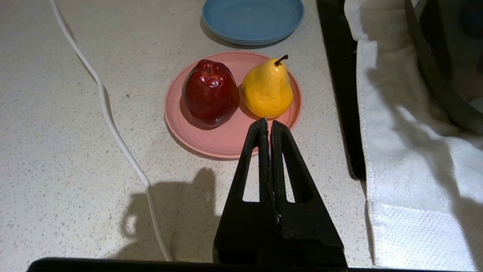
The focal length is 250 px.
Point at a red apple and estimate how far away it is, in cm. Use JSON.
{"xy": [210, 89], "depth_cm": 28.9}
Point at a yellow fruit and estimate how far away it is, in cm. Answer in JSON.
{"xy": [265, 85], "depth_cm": 30.8}
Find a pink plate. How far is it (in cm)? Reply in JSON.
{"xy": [219, 142], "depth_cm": 33.9}
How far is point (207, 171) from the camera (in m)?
0.322
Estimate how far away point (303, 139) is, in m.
0.348
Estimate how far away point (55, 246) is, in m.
0.275
